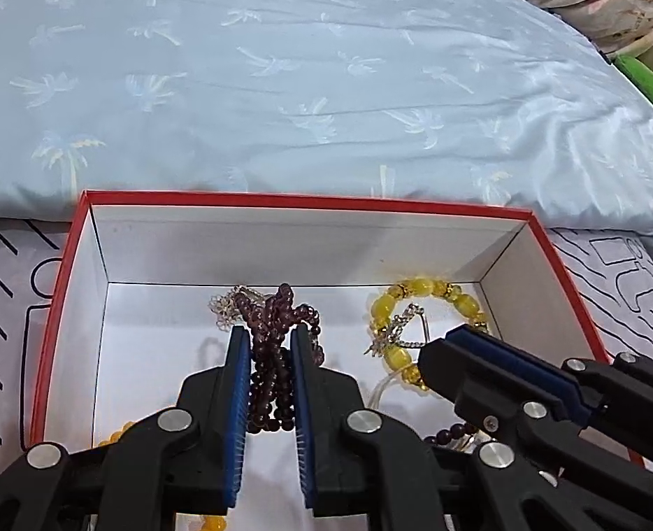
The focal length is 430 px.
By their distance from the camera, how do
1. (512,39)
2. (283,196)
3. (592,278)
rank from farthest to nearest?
(512,39) > (592,278) > (283,196)

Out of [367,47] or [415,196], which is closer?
[415,196]

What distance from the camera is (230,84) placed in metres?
0.271

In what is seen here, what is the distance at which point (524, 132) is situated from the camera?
1.136 feet

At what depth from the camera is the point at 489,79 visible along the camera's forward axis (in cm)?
40.6

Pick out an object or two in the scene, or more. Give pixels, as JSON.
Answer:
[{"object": "purple bead strand", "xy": [273, 380]}]

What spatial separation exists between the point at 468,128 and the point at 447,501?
0.979 feet

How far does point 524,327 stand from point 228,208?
0.174 m

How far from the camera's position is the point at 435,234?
0.218 metres

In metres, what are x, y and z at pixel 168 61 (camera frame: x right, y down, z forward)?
(-0.111, -0.147, 0.270)

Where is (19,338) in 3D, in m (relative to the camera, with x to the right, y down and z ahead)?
(-0.145, 0.039, 0.166)

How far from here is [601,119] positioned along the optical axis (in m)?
0.457

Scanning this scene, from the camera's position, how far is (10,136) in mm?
190

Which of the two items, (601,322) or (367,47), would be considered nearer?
(601,322)

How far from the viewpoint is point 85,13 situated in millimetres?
291

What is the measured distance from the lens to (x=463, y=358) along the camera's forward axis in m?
0.131

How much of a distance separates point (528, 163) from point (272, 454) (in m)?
0.280

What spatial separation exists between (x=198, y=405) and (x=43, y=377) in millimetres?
65
